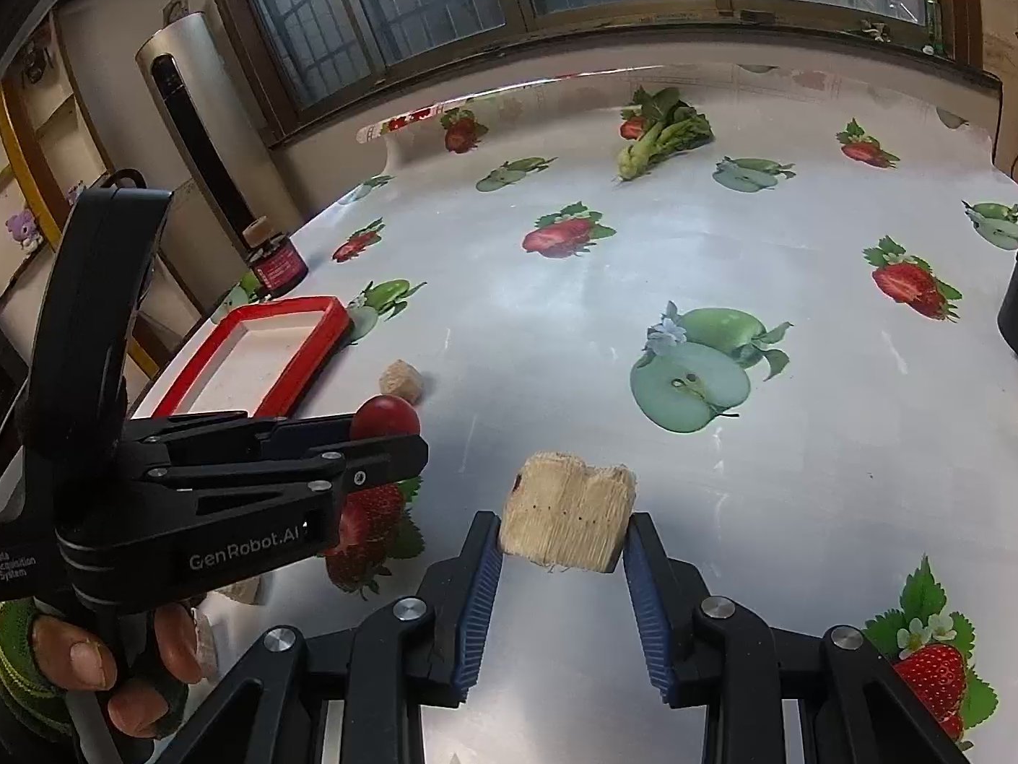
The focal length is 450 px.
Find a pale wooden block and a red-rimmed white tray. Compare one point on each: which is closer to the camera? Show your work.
Pale wooden block: at (566, 511), depth: about 9.9 cm
Red-rimmed white tray: at (260, 354), depth: about 34.8 cm
Compare the depths: 9.9 < 34.8
Closer: pale wooden block
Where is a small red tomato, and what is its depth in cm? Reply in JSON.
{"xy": [385, 413], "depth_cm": 18.0}
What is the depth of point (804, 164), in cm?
34.8
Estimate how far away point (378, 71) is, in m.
1.266
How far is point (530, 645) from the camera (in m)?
0.156
